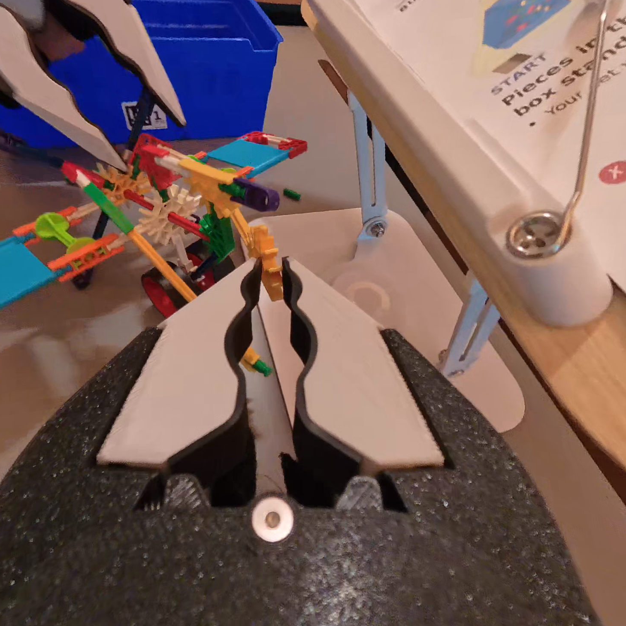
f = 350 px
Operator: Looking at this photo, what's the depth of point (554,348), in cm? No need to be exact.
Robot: The depth is 9 cm.
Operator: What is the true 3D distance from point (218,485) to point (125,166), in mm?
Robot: That's roughly 197 mm.
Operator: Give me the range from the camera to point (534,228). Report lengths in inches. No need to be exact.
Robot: Around 3 in.
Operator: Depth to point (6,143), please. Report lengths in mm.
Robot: Looks like 269 mm.
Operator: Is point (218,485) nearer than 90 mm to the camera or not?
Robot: No
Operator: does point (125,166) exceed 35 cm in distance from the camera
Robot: No
